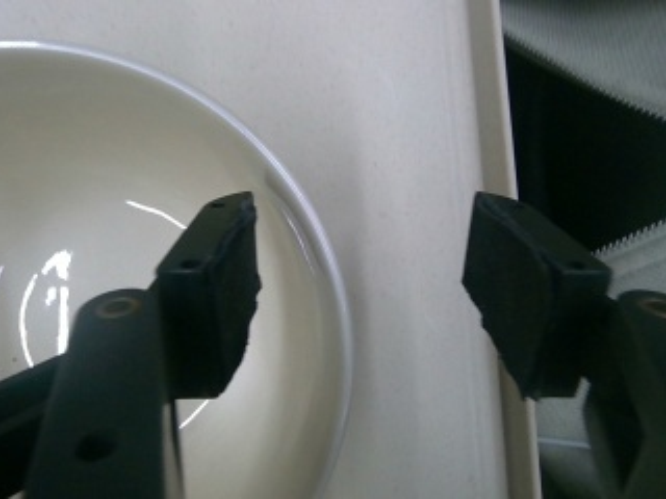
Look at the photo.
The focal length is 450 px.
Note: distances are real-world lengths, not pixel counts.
Let me check the distance from the point at (323,119) to the point at (46,302). A rough figure will do.
Just about 0.11 m.
Compute the depth of the cream bowl located at (48,258) in camera coordinates. A rough figure will do.
The depth is 0.15 m.
How far is the point at (417,194) located from the point at (508,25)? A rough figure will do.
That's roughly 0.08 m.
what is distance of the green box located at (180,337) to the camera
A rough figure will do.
I can't see the green box here.
